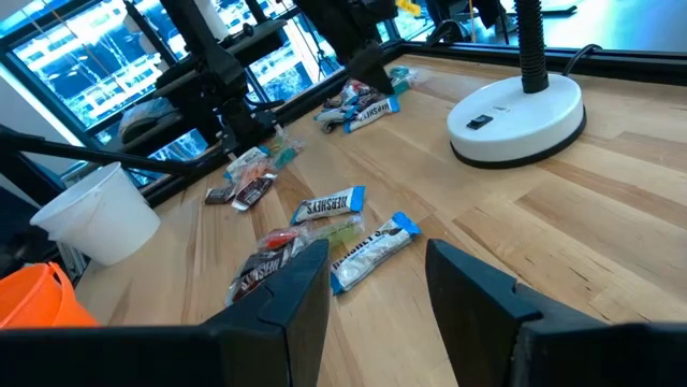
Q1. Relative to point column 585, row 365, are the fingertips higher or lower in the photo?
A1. In the photo, the fingertips appear higher than point column 585, row 365.

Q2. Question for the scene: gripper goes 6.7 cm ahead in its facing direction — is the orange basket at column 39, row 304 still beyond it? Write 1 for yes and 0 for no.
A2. 1

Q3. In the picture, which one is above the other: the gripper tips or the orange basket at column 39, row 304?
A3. The gripper tips appear above the orange basket at column 39, row 304 in the picture.

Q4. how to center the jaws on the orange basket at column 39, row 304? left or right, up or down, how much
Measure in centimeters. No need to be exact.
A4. 26 cm to the left and 12 cm down, then it's aligned.

